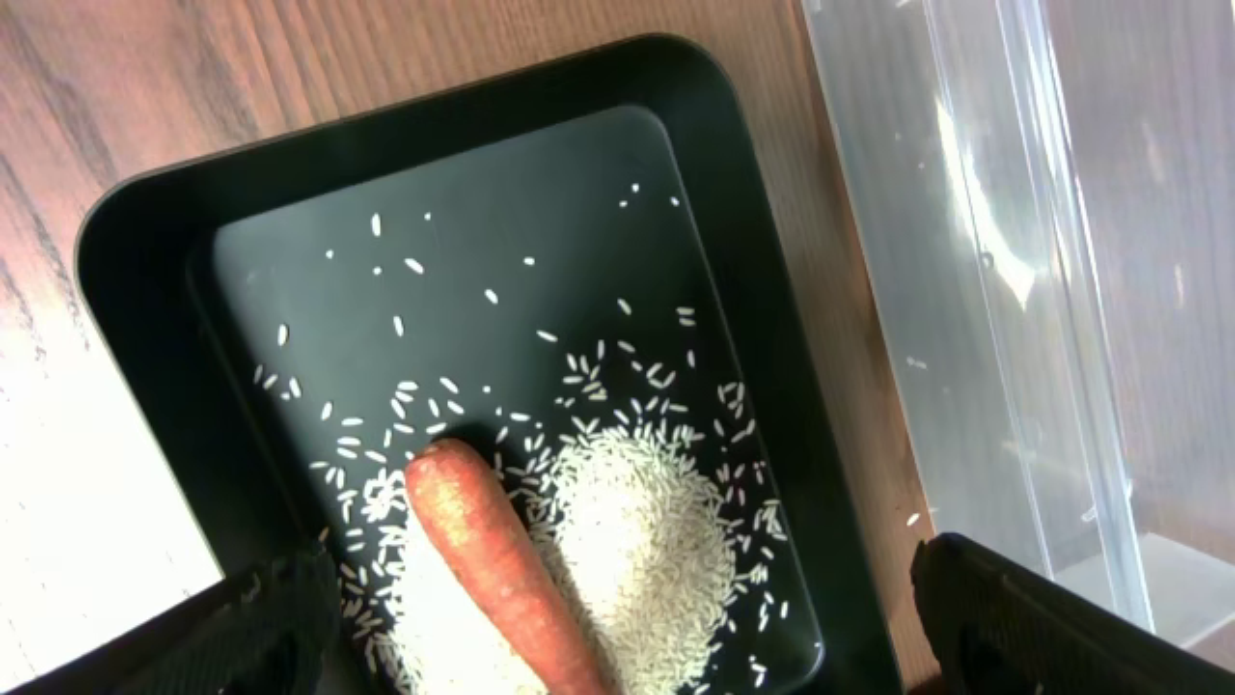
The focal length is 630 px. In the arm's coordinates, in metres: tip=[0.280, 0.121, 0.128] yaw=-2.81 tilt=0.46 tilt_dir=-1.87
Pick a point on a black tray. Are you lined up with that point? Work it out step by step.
Black tray: at (494, 166)
Where the gripper would land: (513, 408)
Offset right in the image ~ -0.006 m
Offset up in the image ~ 0.084 m
Image right, in the arm's axes = (cos(yaw), sin(yaw)) = (cos(-2.81), sin(-2.81)) = (-0.946, -0.326)
Image up, in the arm's axes = (-sin(yaw), cos(yaw)) = (0.326, -0.946)
Move = offset right * image right + offset up * image up = -0.006 * (-0.946, -0.326) + 0.084 * (0.326, -0.946) = (0.033, -0.078) m
New position = tip + move = (0.280, 0.121) + (0.033, -0.078) = (0.313, 0.043) m
Length of the move = sqrt(0.033**2 + (-0.078)**2) = 0.085 m
Lined up (within 0.02 m)? 0.085 >= 0.02, so no
